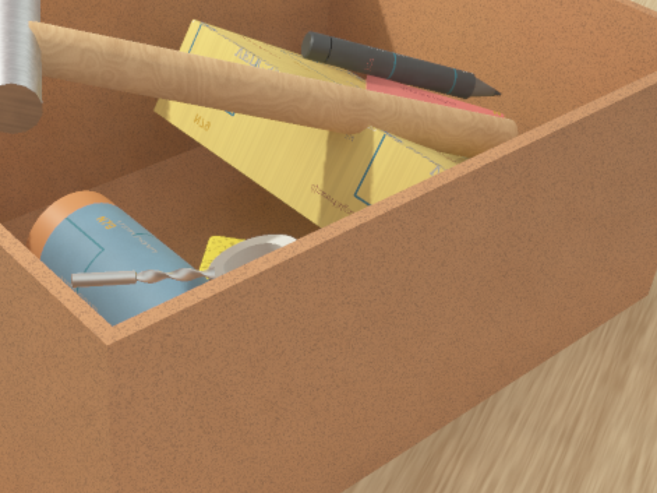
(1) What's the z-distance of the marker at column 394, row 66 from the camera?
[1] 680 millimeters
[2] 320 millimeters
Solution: 1
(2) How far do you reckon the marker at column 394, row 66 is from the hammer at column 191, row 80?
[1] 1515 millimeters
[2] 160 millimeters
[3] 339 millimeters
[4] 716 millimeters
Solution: 2
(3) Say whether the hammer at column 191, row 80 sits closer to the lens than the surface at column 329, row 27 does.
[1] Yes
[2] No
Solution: 1
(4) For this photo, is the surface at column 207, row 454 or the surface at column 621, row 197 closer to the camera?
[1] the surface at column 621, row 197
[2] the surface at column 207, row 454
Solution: 2
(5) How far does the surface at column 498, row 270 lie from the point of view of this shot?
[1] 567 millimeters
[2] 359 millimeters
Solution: 1
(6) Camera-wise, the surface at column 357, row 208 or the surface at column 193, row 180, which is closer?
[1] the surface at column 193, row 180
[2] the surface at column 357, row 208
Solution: 2
